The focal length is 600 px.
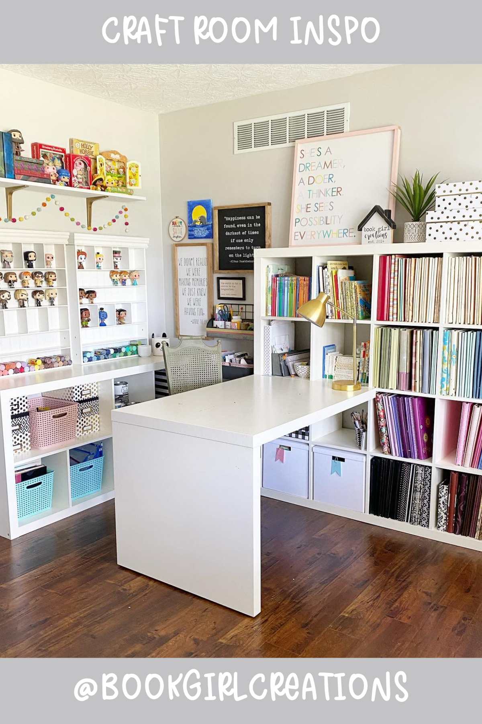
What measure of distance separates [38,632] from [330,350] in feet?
7.23

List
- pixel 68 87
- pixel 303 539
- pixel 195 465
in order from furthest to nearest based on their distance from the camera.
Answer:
pixel 68 87 > pixel 303 539 > pixel 195 465

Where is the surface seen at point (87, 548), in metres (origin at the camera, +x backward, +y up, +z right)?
(-3.17, -0.97, -0.80)

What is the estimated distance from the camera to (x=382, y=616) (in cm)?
250

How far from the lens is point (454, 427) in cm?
334

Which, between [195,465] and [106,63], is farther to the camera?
[106,63]

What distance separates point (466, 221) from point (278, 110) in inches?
64.6

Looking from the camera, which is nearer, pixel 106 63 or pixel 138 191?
pixel 106 63

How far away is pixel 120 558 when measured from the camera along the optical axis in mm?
2943

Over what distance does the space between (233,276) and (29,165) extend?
1.55 metres

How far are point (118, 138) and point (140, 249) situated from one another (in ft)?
2.64

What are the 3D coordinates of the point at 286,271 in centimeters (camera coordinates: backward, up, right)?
(-392, 58, 30)

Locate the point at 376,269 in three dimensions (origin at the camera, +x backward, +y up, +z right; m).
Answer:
(-3.31, 0.51, 0.74)

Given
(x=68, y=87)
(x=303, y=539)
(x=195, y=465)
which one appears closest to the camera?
(x=195, y=465)

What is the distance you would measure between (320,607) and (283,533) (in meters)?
0.76

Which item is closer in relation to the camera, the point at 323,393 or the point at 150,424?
the point at 150,424

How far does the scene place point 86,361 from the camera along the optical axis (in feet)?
13.4

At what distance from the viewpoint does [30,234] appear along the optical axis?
3.63 meters

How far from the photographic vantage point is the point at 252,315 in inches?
171

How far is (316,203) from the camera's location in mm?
3865

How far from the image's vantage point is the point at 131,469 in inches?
112

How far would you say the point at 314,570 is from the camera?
2912 mm

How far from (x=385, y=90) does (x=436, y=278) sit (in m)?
1.27
